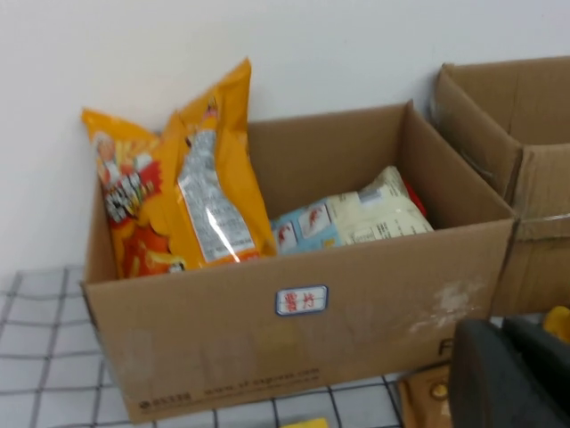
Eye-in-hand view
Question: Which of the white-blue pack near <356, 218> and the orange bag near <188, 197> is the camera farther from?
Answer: white-blue pack

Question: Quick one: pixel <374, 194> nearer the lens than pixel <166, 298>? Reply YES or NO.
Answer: NO.

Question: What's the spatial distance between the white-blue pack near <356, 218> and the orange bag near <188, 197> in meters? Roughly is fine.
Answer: 0.16

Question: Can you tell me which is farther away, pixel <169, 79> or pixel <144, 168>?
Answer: pixel <169, 79>

